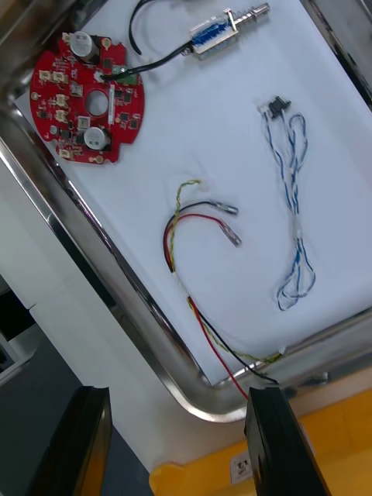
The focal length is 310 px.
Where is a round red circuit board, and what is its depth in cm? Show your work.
Pixel: (60, 90)
Edge pixels: (30, 93), (144, 104)
Span in the image = sqrt((144 - 30)**2 + (104 - 93)**2) = 115 px
True span ~ 8.9 cm
Depth = focal length * true span / span in the image = 310 * 8.9 / 115 = 24.0 cm
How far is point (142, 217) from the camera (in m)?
0.252
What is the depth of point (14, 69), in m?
0.238
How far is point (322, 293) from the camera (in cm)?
23.2
